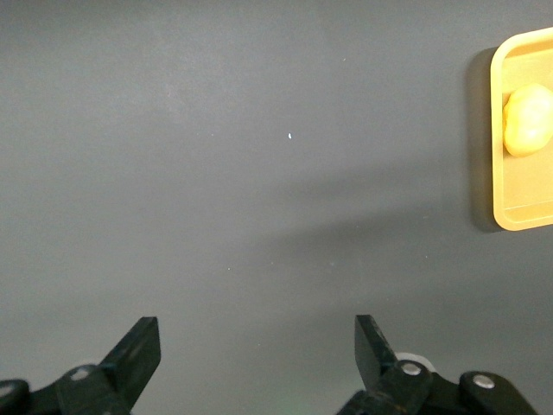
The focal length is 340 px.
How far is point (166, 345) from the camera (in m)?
0.556
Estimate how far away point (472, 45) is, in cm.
44.3
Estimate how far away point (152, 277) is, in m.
0.522
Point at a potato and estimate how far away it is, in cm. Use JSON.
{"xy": [527, 119], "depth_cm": 42.5}
